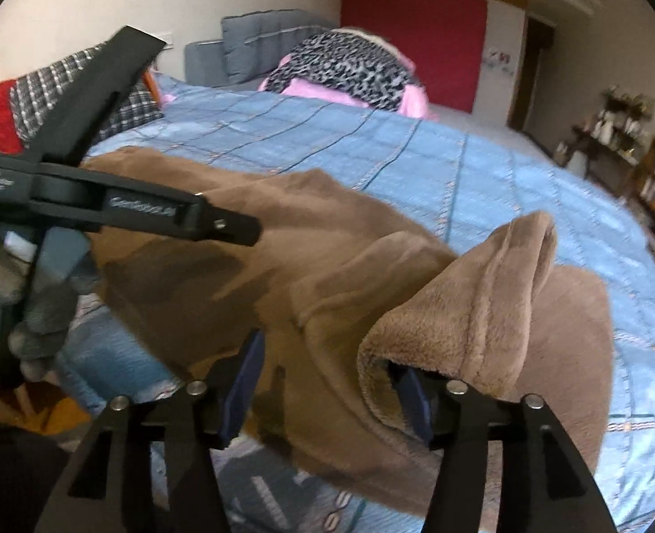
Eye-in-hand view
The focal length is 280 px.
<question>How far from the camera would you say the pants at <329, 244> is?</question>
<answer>around 23.4 cm</answer>
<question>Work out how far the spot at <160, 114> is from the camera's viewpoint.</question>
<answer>around 65.2 cm</answer>
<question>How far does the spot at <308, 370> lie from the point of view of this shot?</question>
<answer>around 14.7 cm</answer>
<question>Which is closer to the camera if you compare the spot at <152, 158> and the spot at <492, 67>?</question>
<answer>the spot at <152, 158></answer>
